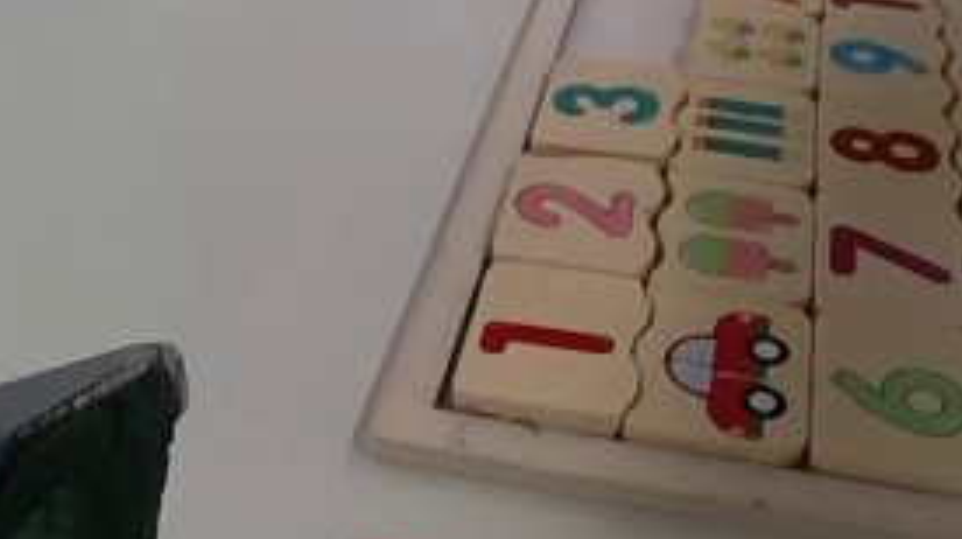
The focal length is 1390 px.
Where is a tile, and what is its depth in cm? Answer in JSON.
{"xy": [547, 362], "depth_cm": 22.2}
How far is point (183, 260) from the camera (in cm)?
24.2
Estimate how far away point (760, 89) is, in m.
0.294
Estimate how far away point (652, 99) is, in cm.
28.8
